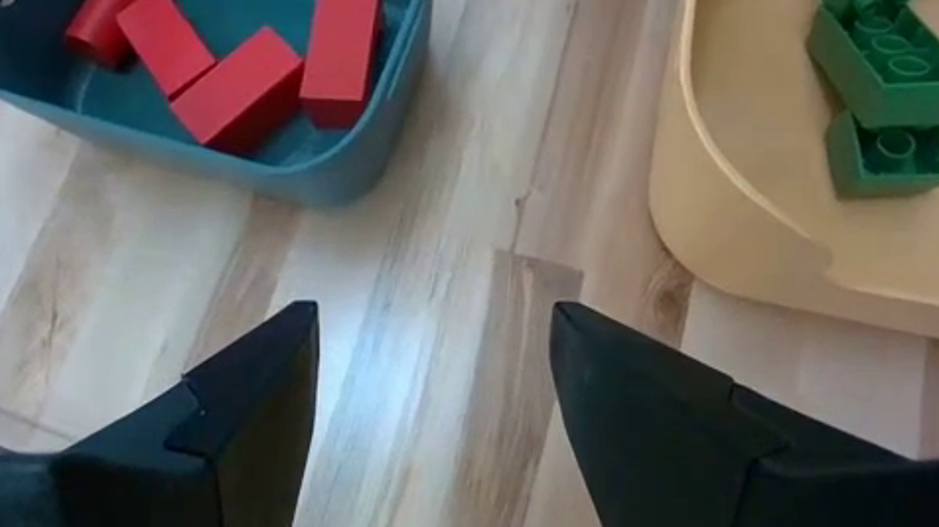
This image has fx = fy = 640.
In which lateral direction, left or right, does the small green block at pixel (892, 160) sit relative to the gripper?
Right.

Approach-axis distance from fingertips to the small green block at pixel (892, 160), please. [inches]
5.7 in.

